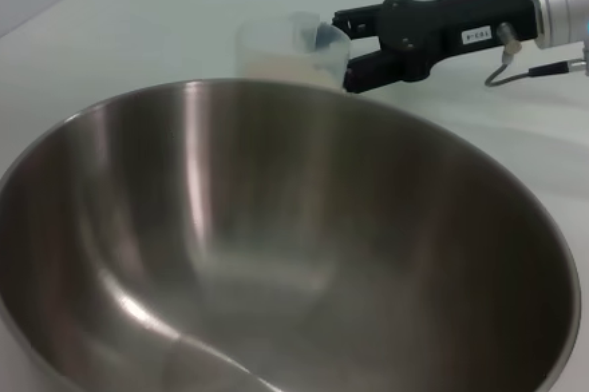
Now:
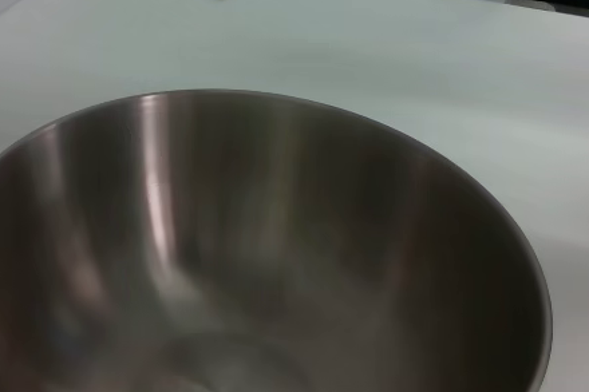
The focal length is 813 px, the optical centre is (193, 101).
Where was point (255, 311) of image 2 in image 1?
[287, 293]
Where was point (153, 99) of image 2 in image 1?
[196, 86]
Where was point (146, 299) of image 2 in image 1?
[183, 276]
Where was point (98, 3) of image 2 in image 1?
[139, 3]
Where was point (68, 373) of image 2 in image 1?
[108, 341]
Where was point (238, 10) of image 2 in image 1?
[276, 14]
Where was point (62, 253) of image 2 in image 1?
[105, 227]
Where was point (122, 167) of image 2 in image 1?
[164, 149]
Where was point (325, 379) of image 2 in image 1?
[354, 359]
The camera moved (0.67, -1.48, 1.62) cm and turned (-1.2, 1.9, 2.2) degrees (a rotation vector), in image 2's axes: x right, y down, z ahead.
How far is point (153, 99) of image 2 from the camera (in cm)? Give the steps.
Match in image 1: (196, 86)
Lens distortion: small
With the camera's turn undone = (196, 86) rotated by (1.2, -1.9, -2.2) degrees = (168, 69)
Shift in y = 69 - 99 = -30 px
Pixels from centre = 69 - 101 = -32 px
Depth = (focal length · move down - pixels from centre · move ahead) / shift = (813 · (-1.48) - (-32) · 1.62) / (-30) = (-1203.24 - (-51.84)) / (-30) = -1151.4 / (-30) = 38.4 cm
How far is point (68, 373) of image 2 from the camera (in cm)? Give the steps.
Match in image 1: (108, 341)
Lens distortion: small
With the camera's turn undone = (108, 341) rotated by (1.2, -1.9, -2.2) degrees = (90, 327)
Shift in y = 327 - 373 = -46 px
Pixels from centre = 327 - 101 = 226 px
Depth = (focal length · move down - pixels from centre · move ahead) / shift = (813 · (-1.48) - 226 · 1.62) / (-46) = (-1203.24 - 366.12) / (-46) = -1569.36 / (-46) = 34.1 cm
